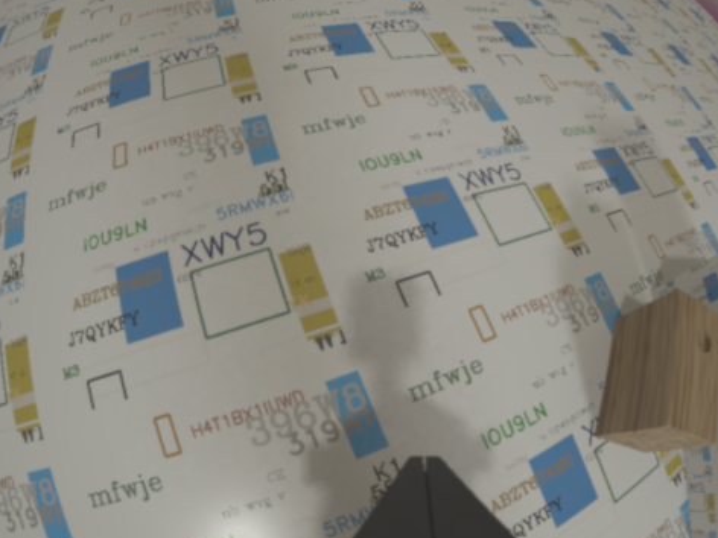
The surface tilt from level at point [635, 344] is 90°.
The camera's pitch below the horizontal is 65°.
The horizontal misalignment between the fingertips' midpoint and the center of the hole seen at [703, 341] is 18.1 centimetres.
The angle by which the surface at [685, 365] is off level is 0°.
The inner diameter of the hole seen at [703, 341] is 1.4 centimetres.
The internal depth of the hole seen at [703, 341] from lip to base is 0.4 centimetres.
